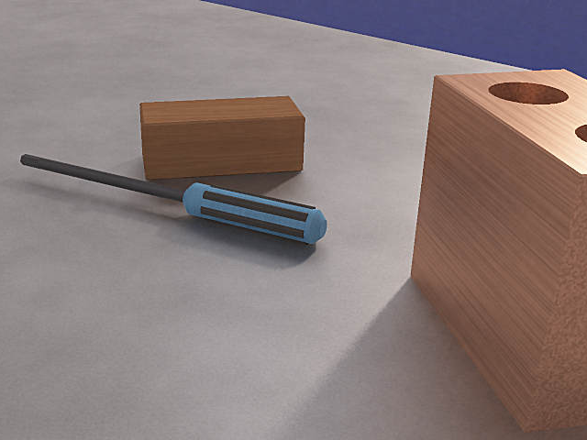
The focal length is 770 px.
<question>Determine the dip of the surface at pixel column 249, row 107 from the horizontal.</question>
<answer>approximately 0°</answer>
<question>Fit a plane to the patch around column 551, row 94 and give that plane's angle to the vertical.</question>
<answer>approximately 0°</answer>
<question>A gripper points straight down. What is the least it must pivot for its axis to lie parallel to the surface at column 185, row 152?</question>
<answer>approximately 0°</answer>
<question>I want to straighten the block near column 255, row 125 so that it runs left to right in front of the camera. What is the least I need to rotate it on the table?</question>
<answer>approximately 13°</answer>
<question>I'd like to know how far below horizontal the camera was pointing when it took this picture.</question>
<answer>approximately 26°</answer>
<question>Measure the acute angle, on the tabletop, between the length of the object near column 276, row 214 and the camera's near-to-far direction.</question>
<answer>approximately 67°</answer>
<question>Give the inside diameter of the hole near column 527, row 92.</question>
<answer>approximately 2.1 cm</answer>
